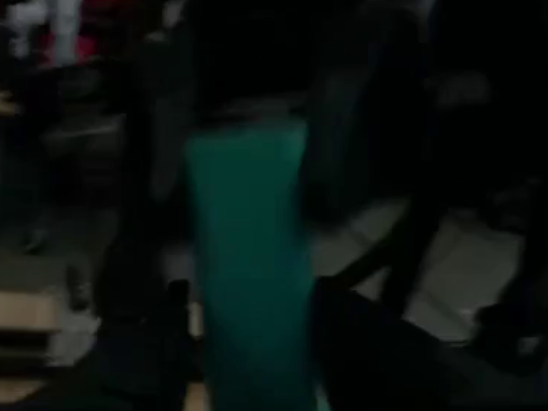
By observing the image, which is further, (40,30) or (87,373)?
(40,30)

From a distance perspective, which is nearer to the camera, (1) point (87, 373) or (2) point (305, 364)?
(1) point (87, 373)

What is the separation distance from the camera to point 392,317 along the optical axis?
8.5cm

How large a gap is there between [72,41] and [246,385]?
97.24 inches

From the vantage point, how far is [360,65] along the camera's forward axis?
0.123m

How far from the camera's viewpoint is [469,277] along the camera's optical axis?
3.551 m

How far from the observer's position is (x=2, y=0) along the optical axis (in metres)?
3.121

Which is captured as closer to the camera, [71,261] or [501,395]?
[501,395]

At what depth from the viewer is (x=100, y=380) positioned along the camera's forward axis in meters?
0.058

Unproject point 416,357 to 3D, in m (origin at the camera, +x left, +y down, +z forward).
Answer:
(-0.020, 0.022, 0.071)

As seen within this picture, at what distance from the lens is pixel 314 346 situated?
0.322 ft

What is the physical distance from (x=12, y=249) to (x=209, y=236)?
2671mm

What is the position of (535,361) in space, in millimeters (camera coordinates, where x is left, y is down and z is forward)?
(-667, 404, 1318)

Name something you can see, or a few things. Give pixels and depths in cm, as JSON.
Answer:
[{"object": "cyan block", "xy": [251, 302], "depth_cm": 9.9}]

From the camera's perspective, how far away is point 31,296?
0.660 m

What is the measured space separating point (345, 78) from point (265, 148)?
3.1 centimetres

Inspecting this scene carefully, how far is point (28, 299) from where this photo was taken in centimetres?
65.3

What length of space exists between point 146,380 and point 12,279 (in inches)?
96.32
